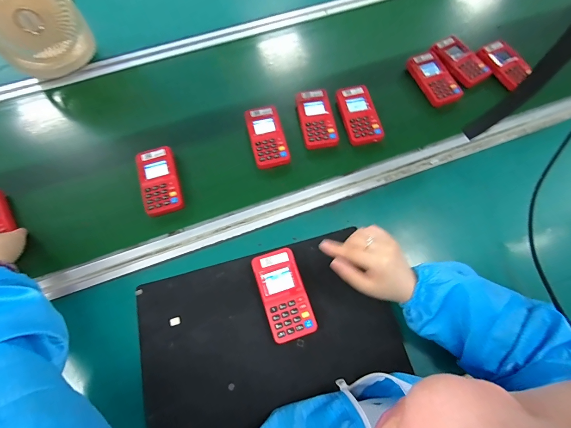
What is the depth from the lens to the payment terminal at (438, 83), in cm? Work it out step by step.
Opposite edges: (415, 55), (451, 103)
Physical span across the view ≈ 12.1 cm
Span in the image = √((451 - 415)² + (103 - 55)²) = 60 px
Focal length ≈ 290 px
Depth = focal length × physical span / span in the image = 290 × 12.1 / 60 = 58.5 cm
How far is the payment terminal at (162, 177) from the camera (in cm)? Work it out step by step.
Opposite edges: (152, 149), (166, 214)
Physical span across the view ≈ 11.5 cm
Span in the image = √((166 - 152)² + (214 - 149)²) = 66 px
Depth = focal length × physical span / span in the image = 290 × 11.5 / 66 = 50.5 cm
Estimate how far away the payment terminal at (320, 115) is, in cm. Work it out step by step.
Opposite edges: (309, 90), (322, 148)
Physical span across the view ≈ 11.4 cm
Span in the image = √((322 - 309)² + (148 - 90)²) = 59 px
Depth = focal length × physical span / span in the image = 290 × 11.4 / 59 = 56.0 cm
